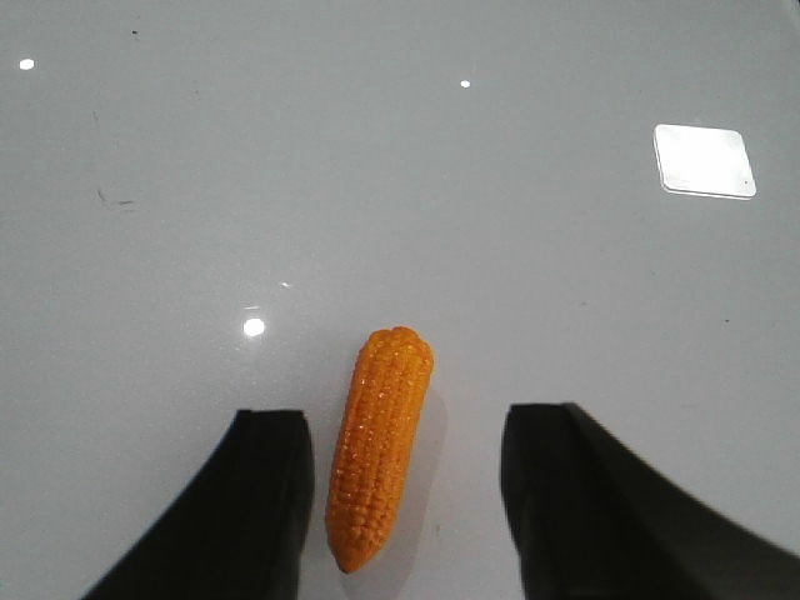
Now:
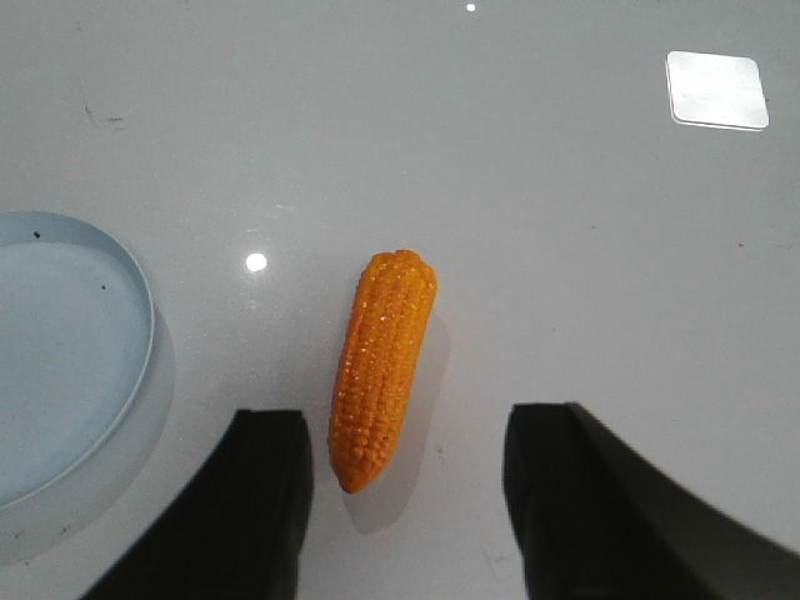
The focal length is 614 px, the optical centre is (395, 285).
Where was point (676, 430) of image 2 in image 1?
hidden
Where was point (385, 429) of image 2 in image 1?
[383, 507]
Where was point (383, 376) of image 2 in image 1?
[380, 453]
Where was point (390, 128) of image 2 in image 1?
[388, 209]
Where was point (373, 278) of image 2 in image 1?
[371, 355]
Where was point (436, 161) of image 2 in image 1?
[432, 241]
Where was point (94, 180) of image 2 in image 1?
[103, 260]
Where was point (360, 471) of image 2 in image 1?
[358, 551]
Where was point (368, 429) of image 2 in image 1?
[365, 507]
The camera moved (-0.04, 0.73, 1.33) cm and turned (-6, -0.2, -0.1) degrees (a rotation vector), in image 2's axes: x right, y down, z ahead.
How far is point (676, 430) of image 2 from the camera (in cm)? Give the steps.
In image 1: hidden, so can't triangulate
Depth ≈ 35.3 cm
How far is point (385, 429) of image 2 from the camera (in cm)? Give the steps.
In image 1: (383, 507)
Lens distortion: small
Without the rotation = (383, 507) rotated by (6, 0.2, 0.1) degrees = (385, 437)
Parallax in y = 437 − 429 = 8 px, too small to triangulate
Depth ≈ 31.7 cm
